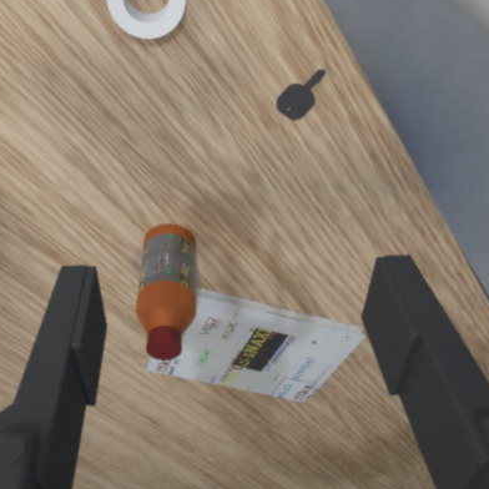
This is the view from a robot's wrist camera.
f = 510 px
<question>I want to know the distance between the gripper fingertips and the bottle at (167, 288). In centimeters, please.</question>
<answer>31.5 cm</answer>
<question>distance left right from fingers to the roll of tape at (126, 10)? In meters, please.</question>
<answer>0.052 m left</answer>
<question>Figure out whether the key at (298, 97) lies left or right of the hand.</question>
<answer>right</answer>
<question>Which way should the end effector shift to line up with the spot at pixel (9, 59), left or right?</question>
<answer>left</answer>
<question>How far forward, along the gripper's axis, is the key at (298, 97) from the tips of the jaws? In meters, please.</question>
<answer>0.300 m</answer>
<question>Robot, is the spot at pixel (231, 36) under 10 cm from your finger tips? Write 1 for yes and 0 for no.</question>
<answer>0</answer>
